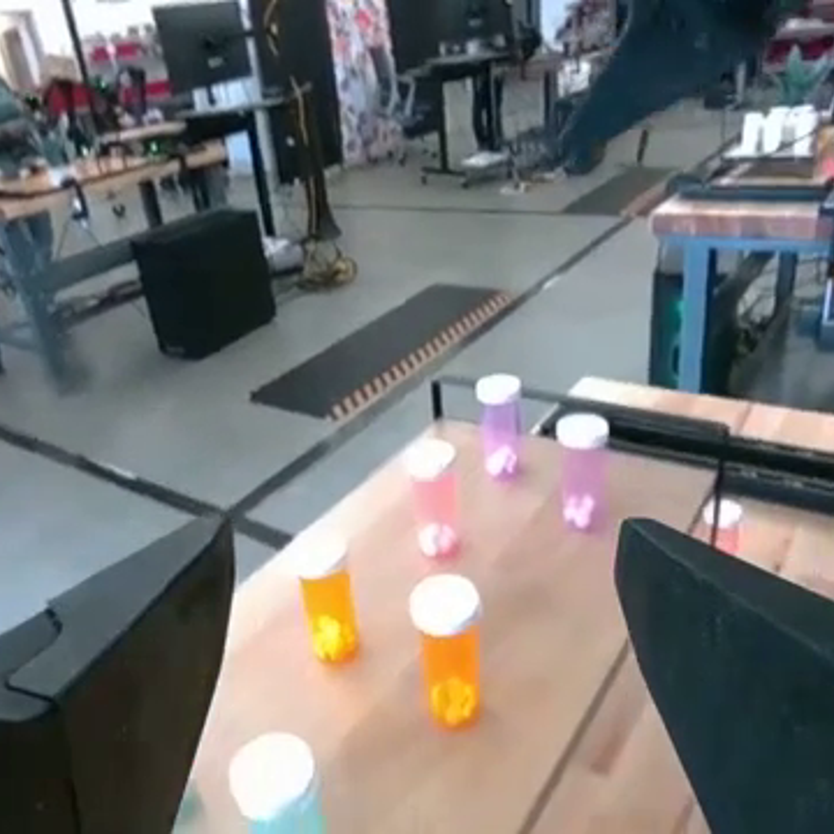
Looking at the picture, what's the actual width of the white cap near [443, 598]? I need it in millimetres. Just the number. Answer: 27
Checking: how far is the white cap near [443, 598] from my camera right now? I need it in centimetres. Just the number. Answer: 29.2
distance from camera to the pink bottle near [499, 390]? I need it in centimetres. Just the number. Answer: 45.8
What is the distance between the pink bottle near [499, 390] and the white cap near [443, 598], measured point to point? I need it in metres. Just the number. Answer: 0.195
